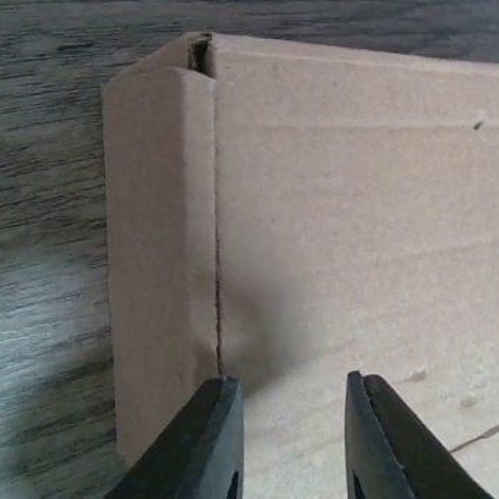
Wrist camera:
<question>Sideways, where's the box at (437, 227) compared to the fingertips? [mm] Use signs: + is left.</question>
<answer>-31</answer>
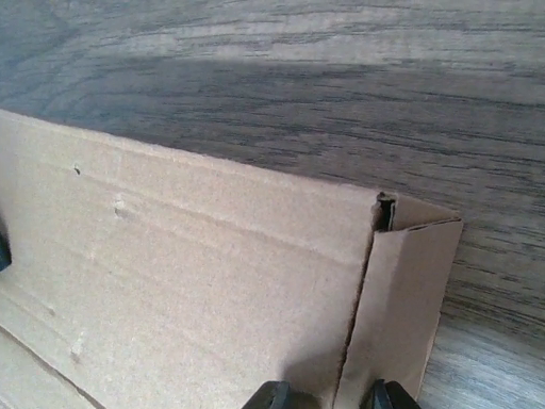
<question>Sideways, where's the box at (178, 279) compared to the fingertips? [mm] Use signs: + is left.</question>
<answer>41</answer>
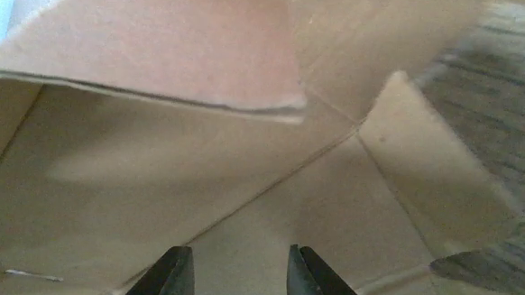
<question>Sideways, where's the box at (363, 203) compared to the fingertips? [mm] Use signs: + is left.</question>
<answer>-42</answer>
